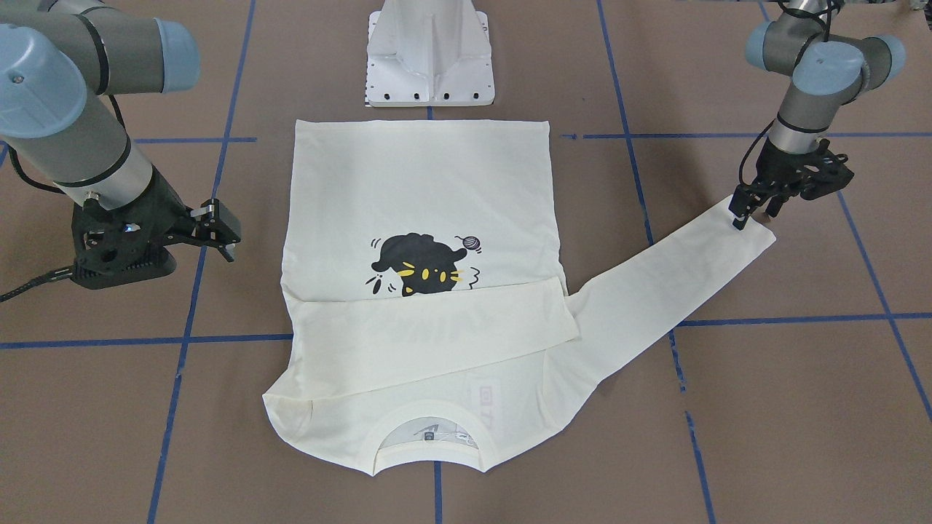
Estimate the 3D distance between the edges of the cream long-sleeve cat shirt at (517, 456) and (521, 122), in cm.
63.3
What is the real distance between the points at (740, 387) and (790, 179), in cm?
35.1
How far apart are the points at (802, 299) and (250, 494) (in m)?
0.959
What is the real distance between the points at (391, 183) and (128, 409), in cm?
55.9
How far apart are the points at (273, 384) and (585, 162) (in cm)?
69.6
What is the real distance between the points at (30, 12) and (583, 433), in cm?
81.5
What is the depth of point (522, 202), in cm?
94.4
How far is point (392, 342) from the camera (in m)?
0.819
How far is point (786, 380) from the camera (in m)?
0.825
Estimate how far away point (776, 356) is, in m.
0.844
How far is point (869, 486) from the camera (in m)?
0.762
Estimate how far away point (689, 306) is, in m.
0.873
